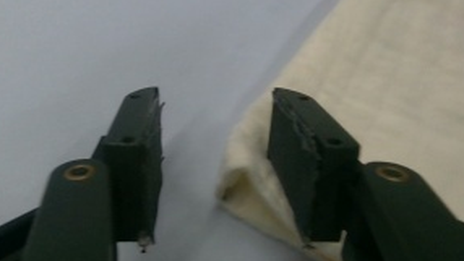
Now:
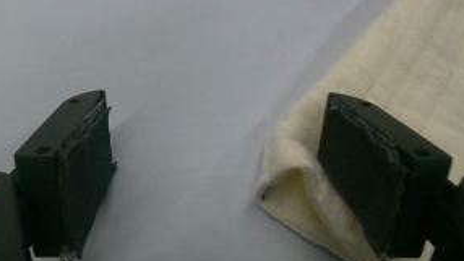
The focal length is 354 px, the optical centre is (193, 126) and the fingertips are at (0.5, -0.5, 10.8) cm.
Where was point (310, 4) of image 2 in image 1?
[273, 10]
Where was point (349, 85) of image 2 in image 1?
[300, 83]
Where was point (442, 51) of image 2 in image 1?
[388, 42]
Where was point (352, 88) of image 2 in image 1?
[304, 86]
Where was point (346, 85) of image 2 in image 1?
[297, 83]
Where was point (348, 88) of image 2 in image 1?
[299, 86]
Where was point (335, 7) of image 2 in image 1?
[296, 11]
